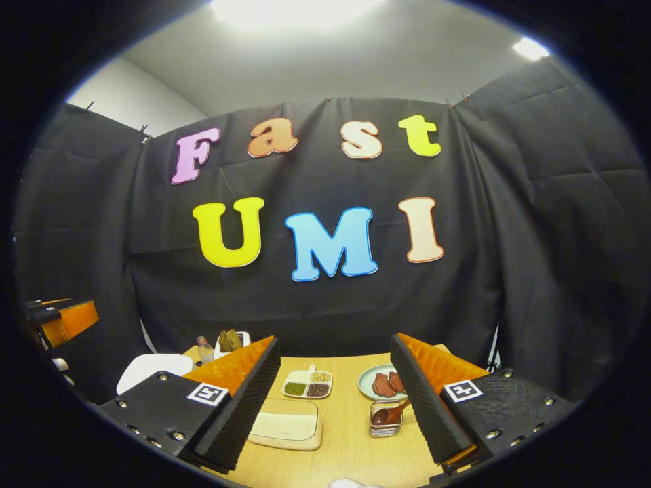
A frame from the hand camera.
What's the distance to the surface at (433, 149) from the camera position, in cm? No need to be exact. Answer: 90 cm
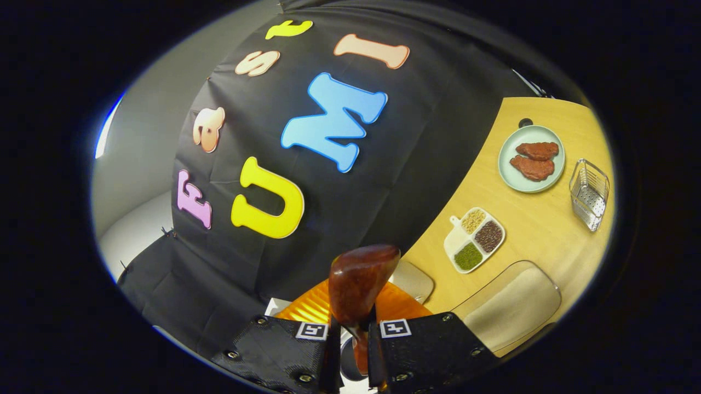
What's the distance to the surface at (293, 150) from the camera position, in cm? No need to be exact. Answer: 59 cm
